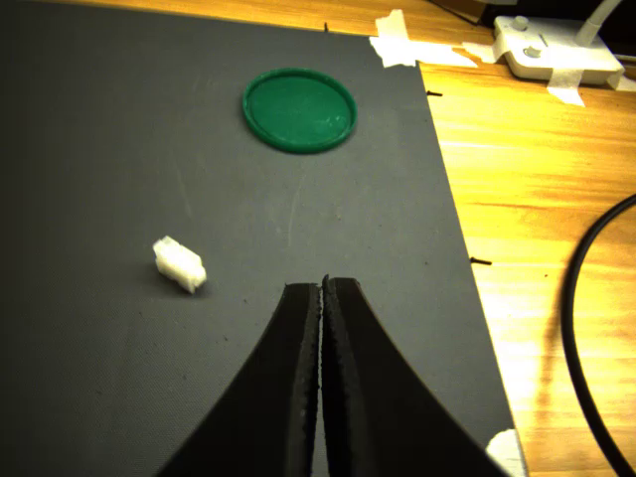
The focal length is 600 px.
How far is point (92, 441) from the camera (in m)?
0.28
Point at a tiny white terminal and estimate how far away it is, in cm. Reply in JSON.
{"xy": [178, 265], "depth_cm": 30.4}
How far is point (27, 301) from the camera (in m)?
0.32
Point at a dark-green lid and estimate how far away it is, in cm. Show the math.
Location: (299, 109)
Opposite edges: (242, 110), (356, 110)
Span in the image = 356 - 242 = 114 px
Actual span ≈ 7.7 cm
Distance from the camera = focal length · actual span / span in the image = 600 · 7.7 / 114 = 40.5 cm
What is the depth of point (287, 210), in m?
0.37
